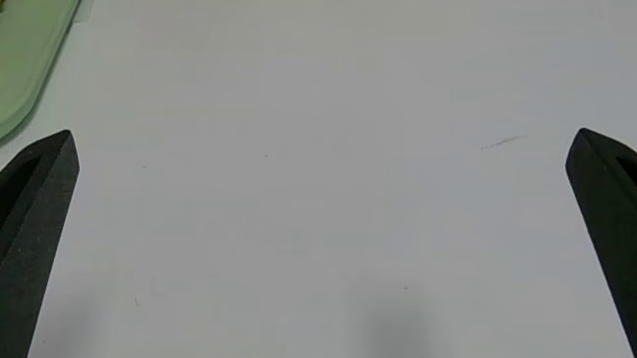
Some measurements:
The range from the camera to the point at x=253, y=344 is 0.19 m.
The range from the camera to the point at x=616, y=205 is 0.11 m.
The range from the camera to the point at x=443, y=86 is 0.30 m.
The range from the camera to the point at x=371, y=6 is 0.34 m.
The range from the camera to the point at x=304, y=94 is 0.28 m.
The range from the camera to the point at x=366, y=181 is 0.25 m.
